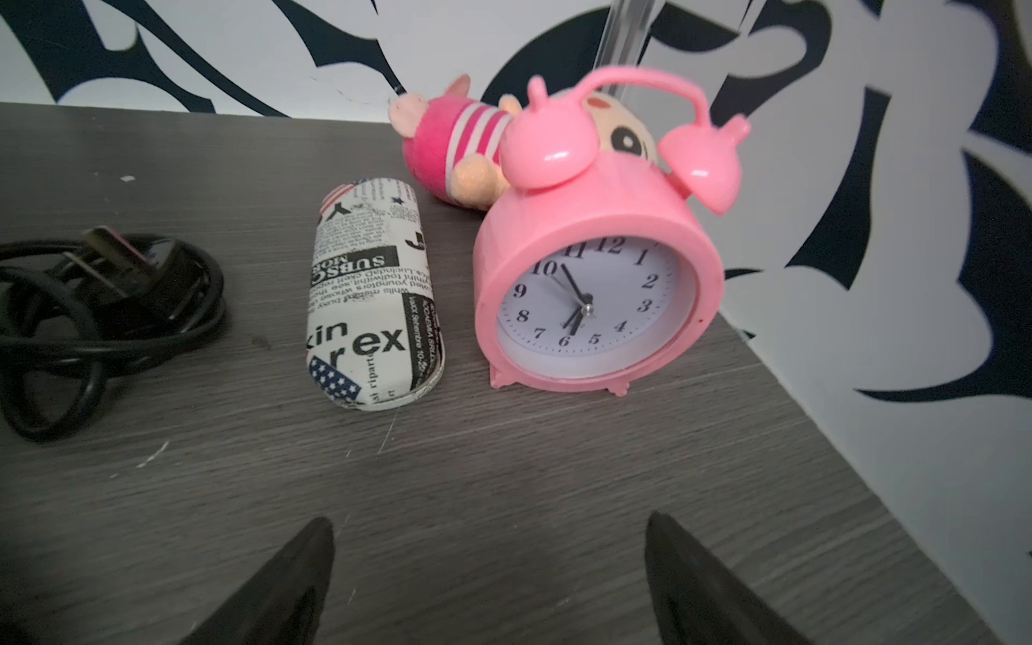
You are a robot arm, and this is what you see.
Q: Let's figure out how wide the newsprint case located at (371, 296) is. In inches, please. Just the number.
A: 2.2
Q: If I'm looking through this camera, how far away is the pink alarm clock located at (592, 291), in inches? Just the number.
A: 6.1
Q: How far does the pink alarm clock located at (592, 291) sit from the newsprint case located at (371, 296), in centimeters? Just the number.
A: 9.8
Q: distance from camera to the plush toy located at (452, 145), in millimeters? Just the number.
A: 235
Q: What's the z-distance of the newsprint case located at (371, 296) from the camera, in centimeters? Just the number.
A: 16.5
